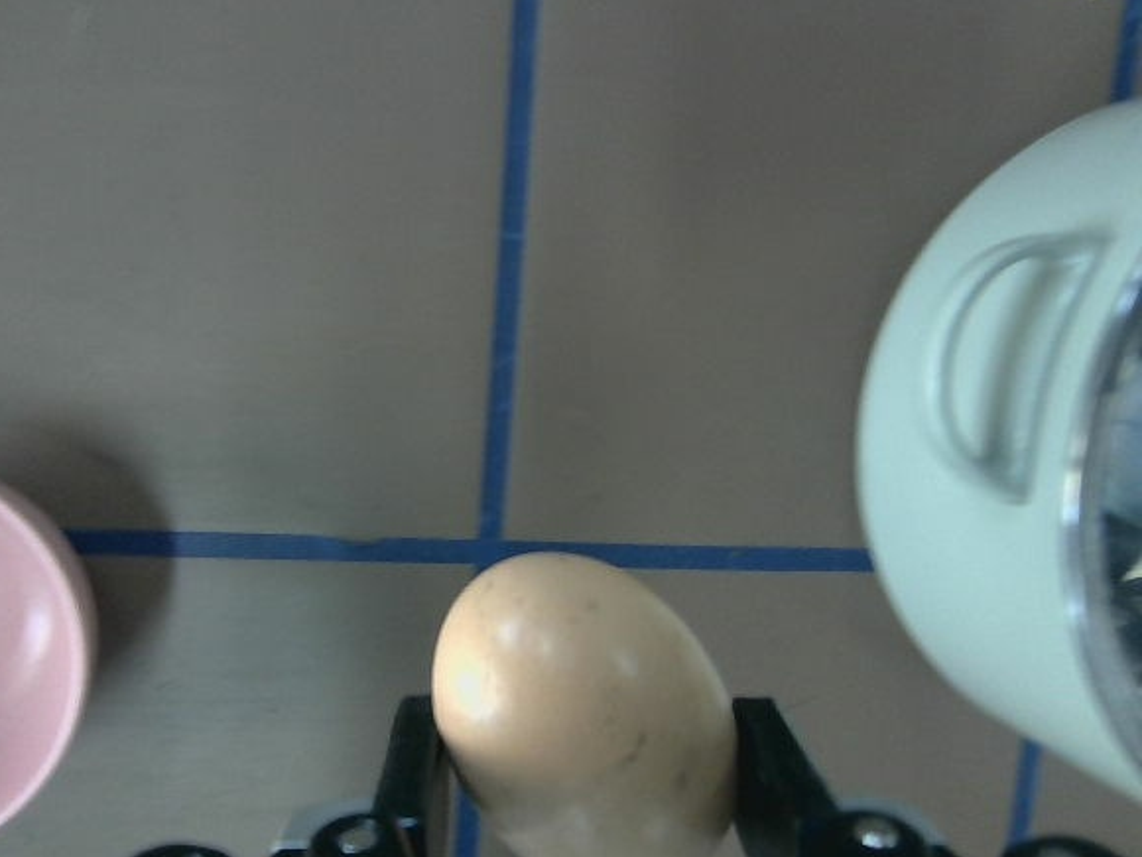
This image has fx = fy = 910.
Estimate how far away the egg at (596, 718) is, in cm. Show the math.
Real span ≈ 4.4 cm
Opposite edges: (472, 794), (705, 652)
Span in the image = √((705 − 472)² + (794 − 652)²) = 273 px
Distance = focal length × real span ÷ span in the image = 910 × 4.4 ÷ 273 = 14.7 cm
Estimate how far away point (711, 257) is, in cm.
34.0
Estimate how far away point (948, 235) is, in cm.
33.6
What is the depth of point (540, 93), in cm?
32.7
